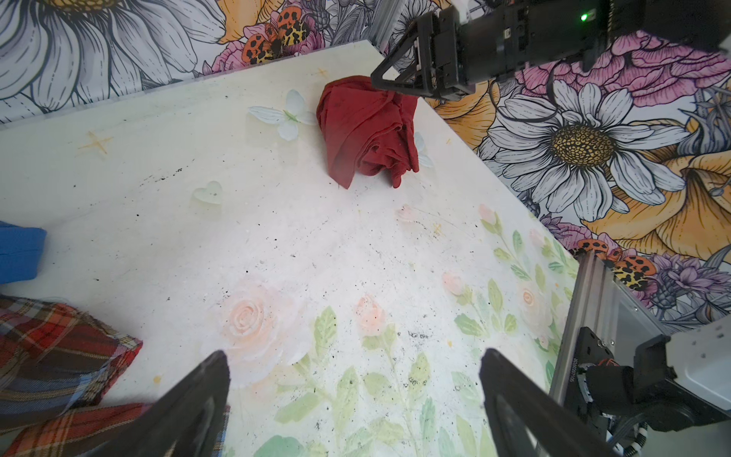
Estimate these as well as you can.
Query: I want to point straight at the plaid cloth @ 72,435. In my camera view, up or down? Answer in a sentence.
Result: From the wrist cam's viewpoint, getting the tool on the plaid cloth @ 72,435 means going down.
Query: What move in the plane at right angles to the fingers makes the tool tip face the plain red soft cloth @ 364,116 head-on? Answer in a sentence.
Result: Aligning the claw with the plain red soft cloth @ 364,116 in the gripper's frame takes 17 millimeters to the right and 44 millimeters up.
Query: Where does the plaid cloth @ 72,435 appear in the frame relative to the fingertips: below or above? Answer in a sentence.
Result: In the frame, the plaid cloth @ 72,435 is below the fingertips.
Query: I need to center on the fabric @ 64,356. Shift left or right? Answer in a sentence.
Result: Aligning the TCP with the fabric @ 64,356 requires a shift to the left.
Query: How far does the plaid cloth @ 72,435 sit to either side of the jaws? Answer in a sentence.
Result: The left/right gap between the gripper fingers and the plaid cloth @ 72,435 measures 212 millimeters to the left.
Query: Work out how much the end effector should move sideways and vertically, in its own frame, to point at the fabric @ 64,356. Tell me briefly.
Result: Move 223 millimeters to the left and 89 millimeters down.
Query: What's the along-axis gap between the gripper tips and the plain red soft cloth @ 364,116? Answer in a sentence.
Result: For the fingertips to be even with the plain red soft cloth @ 364,116, the arm must advance 357 millimeters.
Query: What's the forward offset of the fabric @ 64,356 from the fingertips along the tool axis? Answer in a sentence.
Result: The fingertips would come level with the fabric @ 64,356 after a forward move of 74 millimeters.
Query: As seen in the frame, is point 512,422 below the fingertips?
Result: Yes.
